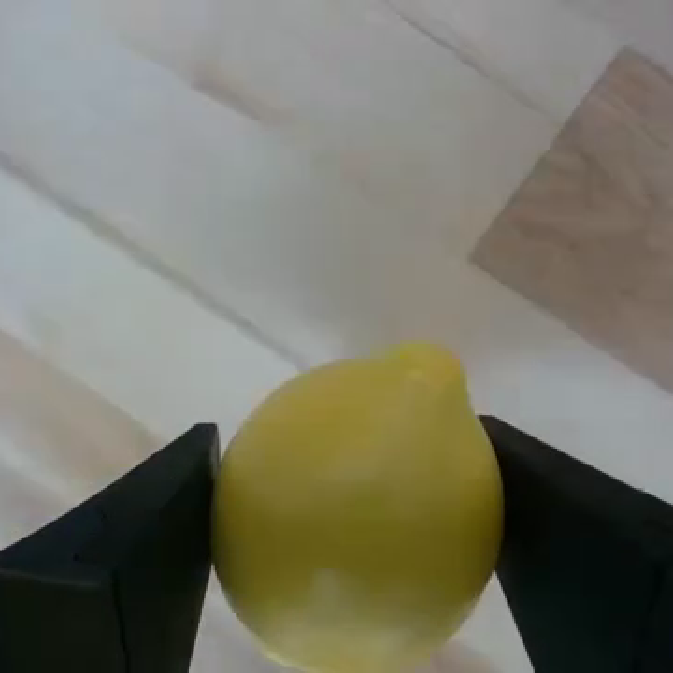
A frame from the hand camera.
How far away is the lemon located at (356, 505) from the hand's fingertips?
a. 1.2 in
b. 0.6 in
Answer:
a
